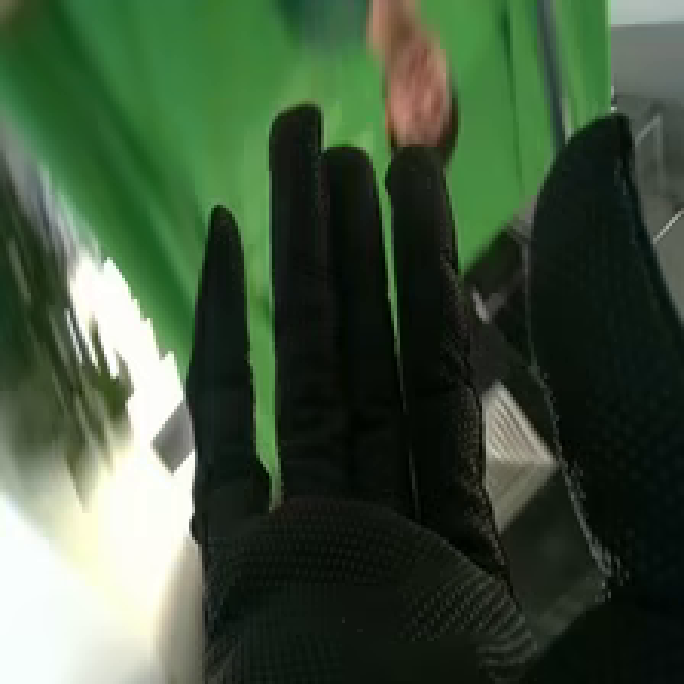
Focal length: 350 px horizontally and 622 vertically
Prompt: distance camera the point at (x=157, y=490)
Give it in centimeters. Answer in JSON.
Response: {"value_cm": 321.2}

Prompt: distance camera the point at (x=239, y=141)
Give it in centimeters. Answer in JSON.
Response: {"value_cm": 114.1}

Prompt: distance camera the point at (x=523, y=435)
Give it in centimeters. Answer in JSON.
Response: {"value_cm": 208.2}

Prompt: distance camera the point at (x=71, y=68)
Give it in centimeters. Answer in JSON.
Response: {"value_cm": 104.0}

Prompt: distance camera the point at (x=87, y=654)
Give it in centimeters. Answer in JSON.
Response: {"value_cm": 247.1}

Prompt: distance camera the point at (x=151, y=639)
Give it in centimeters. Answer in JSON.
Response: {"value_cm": 266.8}

